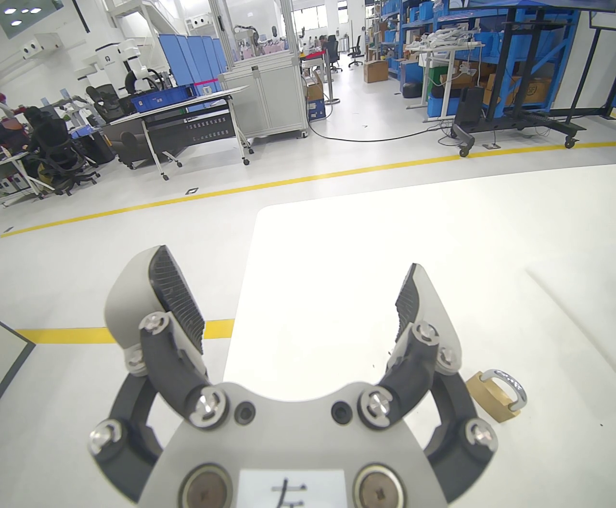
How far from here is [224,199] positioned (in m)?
2.195

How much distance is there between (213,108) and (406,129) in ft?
7.469

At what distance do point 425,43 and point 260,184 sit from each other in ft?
8.022

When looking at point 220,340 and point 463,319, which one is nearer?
point 463,319

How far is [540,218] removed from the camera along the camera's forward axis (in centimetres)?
37.4

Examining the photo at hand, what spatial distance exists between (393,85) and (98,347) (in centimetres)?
579.9

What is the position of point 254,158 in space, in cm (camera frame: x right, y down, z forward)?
(-56.3, -120.0, 285.2)

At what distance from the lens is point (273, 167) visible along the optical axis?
99.96 inches

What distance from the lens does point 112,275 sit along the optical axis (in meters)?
1.668

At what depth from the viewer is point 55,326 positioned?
1.368 meters

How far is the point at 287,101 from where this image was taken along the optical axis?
9.646 ft

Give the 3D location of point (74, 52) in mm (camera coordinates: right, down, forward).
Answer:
(-4885, -4367, 4343)

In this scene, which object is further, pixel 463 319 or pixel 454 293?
pixel 454 293

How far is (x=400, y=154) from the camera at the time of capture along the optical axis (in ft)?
7.298

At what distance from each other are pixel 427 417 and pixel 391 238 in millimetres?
263

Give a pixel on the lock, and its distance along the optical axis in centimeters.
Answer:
(494, 397), 20.1 centimeters

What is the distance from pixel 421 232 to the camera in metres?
0.398

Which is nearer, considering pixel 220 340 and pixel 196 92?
pixel 220 340
